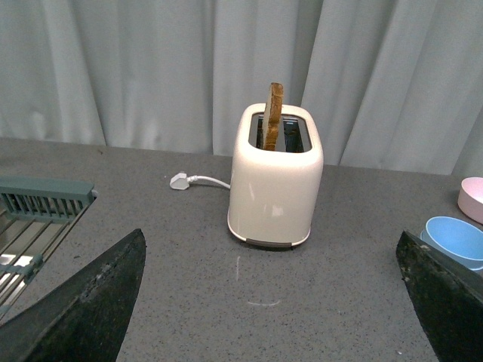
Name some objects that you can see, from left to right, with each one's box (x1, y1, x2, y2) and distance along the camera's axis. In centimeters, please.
1. green dish rack: [0, 176, 95, 320], 59.6 cm
2. white power plug: [170, 172, 230, 190], 60.0 cm
3. white toaster: [227, 103, 323, 247], 41.7 cm
4. brown bread slice: [263, 83, 284, 151], 39.8 cm
5. blue bowl: [420, 216, 483, 271], 42.7 cm
6. pink cup: [458, 177, 483, 224], 56.9 cm

